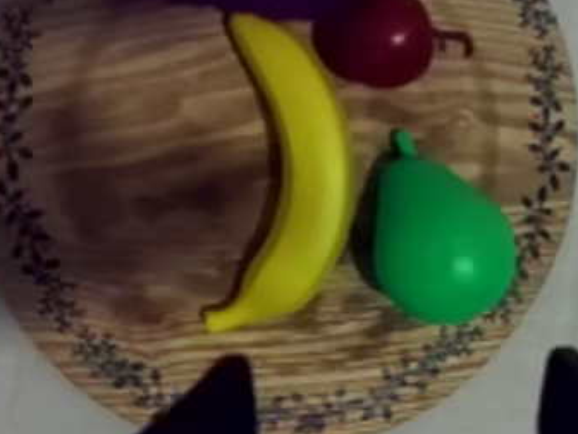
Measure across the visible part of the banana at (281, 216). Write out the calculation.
Actual size ≈ 13.2 cm
Opposite edges: (272, 318), (297, 40)
Apparent size = √((297 − 272)² + (318 − 40)²) = 279 px
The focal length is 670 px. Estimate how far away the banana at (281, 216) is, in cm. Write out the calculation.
Distance from the camera = focal length × actual size / apparent size = 670 × 13.2 / 279 = 31.7 cm
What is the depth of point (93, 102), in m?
0.293
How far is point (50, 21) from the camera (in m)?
0.274
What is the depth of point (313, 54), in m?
0.303
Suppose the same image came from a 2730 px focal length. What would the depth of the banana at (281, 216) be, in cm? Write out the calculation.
Distance from the camera = focal length × actual size / apparent size = 2730 × 13.2 / 279 = 129.2 cm
